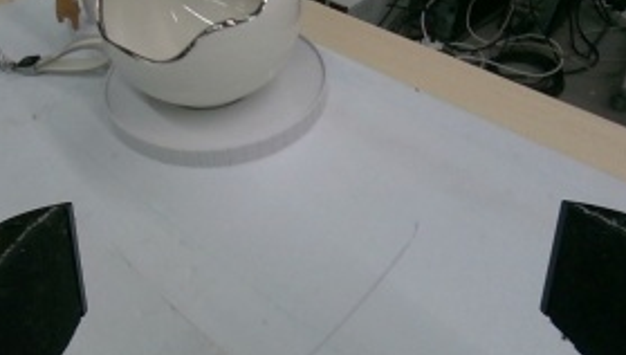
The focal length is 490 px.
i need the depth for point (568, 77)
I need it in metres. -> About 1.498 metres
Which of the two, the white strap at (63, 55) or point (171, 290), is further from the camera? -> The white strap at (63, 55)
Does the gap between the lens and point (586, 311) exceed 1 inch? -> Yes
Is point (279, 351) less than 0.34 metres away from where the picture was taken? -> Yes
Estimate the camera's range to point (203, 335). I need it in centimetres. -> About 24.0 centimetres
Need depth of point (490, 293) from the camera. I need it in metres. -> About 0.265 metres
